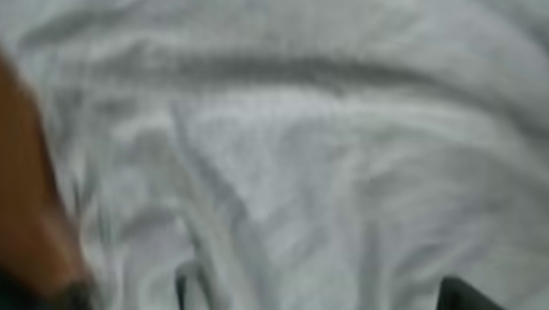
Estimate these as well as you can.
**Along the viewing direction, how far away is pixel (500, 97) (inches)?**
About 10.5 in

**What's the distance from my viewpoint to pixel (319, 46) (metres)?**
About 0.244 m

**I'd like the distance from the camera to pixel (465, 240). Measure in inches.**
About 11.3 in

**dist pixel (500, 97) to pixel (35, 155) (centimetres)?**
About 23.2 cm

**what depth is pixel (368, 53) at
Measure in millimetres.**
About 248 mm

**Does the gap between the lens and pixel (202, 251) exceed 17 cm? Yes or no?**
Yes

